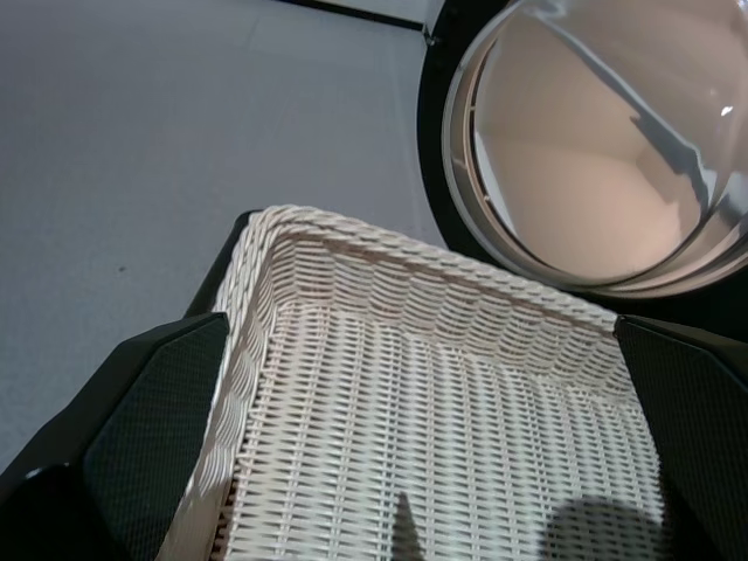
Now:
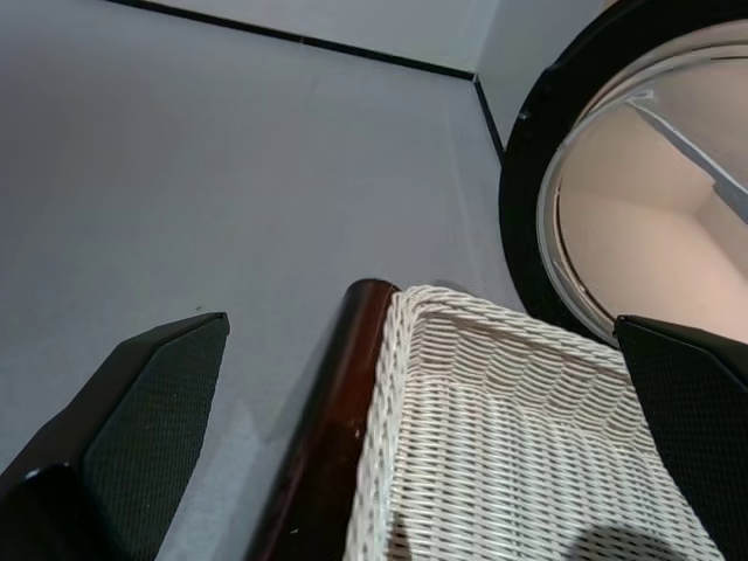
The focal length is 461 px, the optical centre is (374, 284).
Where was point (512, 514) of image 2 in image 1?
[387, 438]
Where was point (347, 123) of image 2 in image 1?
[286, 75]
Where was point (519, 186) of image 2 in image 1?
[434, 120]
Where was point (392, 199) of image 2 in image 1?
[331, 152]
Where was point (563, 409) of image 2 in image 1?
[453, 334]
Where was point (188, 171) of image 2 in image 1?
[112, 128]
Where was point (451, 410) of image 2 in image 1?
[329, 338]
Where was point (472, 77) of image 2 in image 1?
[421, 28]
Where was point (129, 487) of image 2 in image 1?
on the gripper
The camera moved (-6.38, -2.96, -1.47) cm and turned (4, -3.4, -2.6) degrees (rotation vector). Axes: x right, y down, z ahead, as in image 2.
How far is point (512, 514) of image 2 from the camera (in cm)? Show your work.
Match in image 1: (387, 438)
Lens distortion: small
With the camera's turn undone = (387, 438) rotated by (-4, 3.4, 2.6) degrees = (407, 476)
Parallax in x = 407 − 512 = -105 px
Pixels from centre = 407 − 374 = 33 px
Depth = (focal length × move right − pixels from centre × move ahead) / parallax = (461 × (-6.38) − 33 × (-1.47)) / (-105) = (-2941.18 − (-48.51)) / (-105) = -2892.67 / (-105) = 27.5 cm
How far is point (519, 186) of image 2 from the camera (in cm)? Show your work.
Match in image 1: (434, 120)
Lens distortion: small
With the camera's turn undone = (434, 120) rotated by (-4, 3.4, 2.6) degrees = (467, 157)
Parallax in x = 467 − 519 = -52 px
Pixels from centre = 467 − 374 = 93 px
Depth = (focal length × move right − pixels from centre × move ahead) / parallax = (461 × (-6.38) − 93 × (-1.47)) / (-52) = (-2941.18 − (-136.71)) / (-52) = -2804.47 / (-52) = 53.9 cm
